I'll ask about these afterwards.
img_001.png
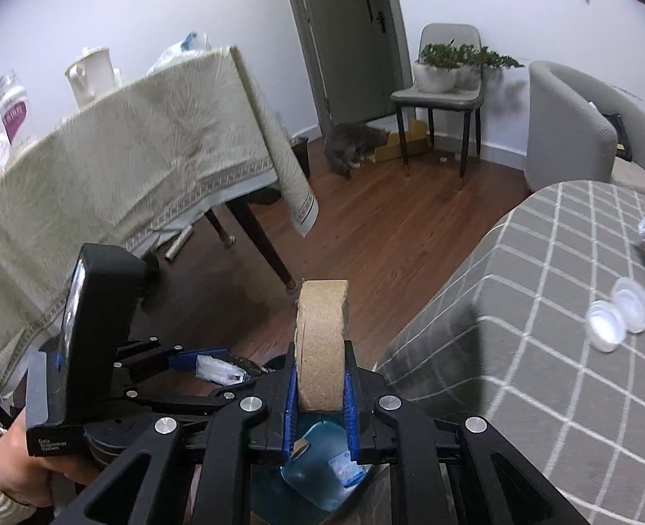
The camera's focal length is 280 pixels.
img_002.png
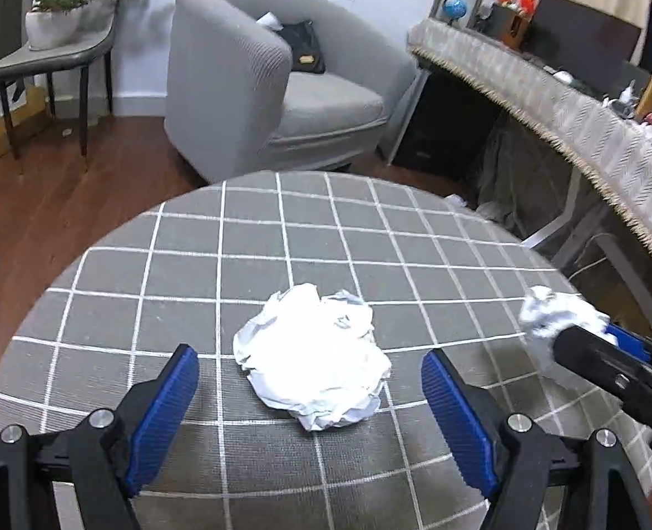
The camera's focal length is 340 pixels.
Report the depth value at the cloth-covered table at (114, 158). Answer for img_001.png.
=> 12.8 inches or so.
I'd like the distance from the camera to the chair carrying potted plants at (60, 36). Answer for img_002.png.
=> Looks like 26.2 inches.
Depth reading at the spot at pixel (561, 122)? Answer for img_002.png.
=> Looks like 27.6 inches.
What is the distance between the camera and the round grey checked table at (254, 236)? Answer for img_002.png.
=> About 8.2 inches.
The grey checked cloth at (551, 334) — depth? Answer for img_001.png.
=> Estimated at 4.4 inches.
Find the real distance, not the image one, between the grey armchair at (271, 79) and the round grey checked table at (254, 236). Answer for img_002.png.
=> Around 21.5 inches, point to point.
